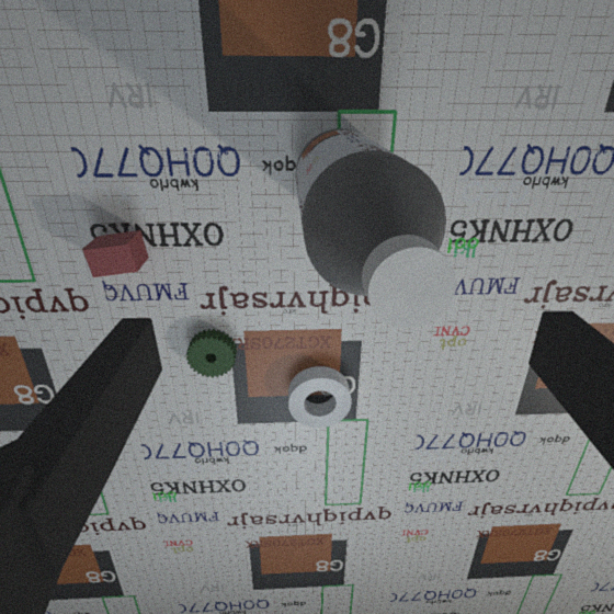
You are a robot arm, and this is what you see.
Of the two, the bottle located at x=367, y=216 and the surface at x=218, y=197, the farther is the surface at x=218, y=197.
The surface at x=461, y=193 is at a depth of 0.35 m.
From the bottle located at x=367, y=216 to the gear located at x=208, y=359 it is 0.27 m.
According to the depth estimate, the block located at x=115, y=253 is 0.32 m from the camera.
